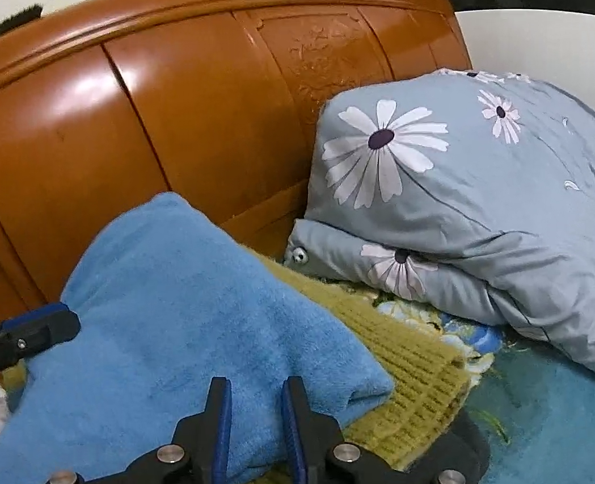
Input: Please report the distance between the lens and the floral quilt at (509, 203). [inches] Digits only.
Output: 17.9
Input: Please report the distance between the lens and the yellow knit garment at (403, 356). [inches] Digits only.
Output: 5.1
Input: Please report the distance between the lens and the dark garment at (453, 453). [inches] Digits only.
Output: 5.4
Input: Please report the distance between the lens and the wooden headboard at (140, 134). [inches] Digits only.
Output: 19.5
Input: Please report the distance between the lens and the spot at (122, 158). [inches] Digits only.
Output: 19.0
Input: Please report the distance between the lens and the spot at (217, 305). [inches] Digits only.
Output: 5.3
